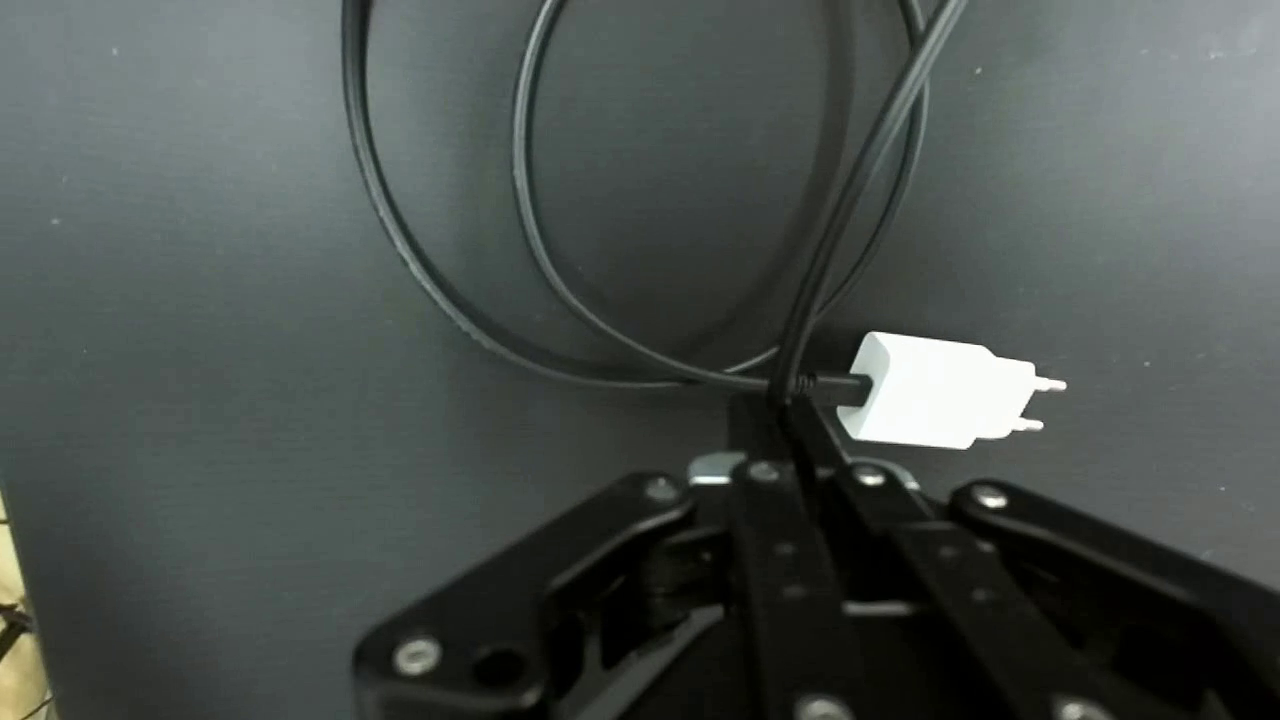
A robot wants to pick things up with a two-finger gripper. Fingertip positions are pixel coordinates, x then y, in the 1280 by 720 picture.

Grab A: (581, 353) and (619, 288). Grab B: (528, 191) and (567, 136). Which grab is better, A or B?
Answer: A

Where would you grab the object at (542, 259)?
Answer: [[581, 355], [633, 296]]

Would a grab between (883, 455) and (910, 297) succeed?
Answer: Yes

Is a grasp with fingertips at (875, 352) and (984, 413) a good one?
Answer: No

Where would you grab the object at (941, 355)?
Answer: [[905, 450], [961, 311]]

